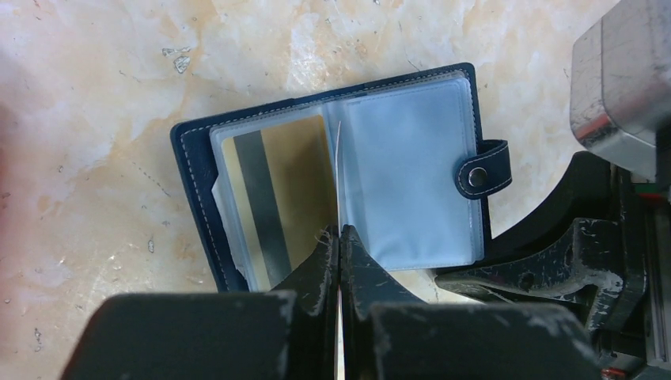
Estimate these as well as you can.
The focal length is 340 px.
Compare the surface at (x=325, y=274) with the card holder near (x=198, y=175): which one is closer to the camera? The surface at (x=325, y=274), by the look of it.
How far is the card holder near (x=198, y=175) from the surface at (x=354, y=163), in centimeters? Around 7.4 centimeters.
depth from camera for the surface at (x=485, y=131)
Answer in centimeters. Close to 21.4 centimeters.
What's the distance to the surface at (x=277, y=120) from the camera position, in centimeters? Depth: 14.9 centimeters.
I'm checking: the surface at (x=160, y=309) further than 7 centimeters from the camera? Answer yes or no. No
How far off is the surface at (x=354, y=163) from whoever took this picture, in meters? It's about 0.173 meters away.
